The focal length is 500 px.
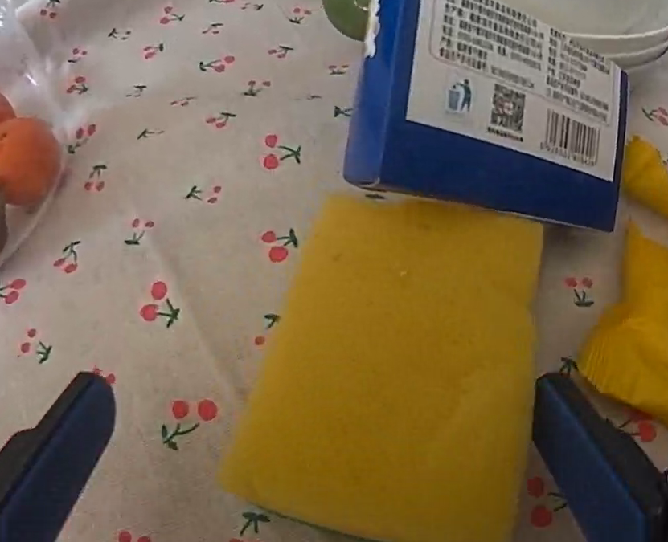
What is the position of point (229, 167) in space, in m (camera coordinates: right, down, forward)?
(-0.038, -0.038, 0.175)

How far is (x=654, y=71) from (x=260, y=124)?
0.197 meters

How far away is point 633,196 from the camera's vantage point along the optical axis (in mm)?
152

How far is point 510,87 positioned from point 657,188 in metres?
0.073

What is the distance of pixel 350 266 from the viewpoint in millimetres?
114

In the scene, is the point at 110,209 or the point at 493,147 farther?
the point at 110,209

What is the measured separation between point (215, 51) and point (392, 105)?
15.2 centimetres

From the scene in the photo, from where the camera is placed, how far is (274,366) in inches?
3.99

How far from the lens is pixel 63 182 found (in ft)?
0.586

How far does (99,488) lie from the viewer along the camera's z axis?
0.373ft

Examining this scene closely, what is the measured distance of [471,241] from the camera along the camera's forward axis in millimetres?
116

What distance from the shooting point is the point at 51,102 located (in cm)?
19.0

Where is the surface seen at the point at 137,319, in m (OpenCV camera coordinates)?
(-0.060, 0.015, 0.143)

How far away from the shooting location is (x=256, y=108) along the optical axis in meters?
0.192

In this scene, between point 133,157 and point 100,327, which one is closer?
point 100,327

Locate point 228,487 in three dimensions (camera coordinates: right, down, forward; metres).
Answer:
(-0.020, 0.043, 0.090)

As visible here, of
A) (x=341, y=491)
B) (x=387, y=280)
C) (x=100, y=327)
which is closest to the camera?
(x=341, y=491)

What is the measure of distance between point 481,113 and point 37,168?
6.34 inches

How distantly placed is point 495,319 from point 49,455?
0.312 ft

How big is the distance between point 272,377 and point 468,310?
0.147 ft

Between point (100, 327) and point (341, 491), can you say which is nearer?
point (341, 491)

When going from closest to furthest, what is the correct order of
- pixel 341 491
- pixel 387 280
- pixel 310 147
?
pixel 341 491, pixel 387 280, pixel 310 147

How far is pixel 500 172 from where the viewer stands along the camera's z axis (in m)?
0.117
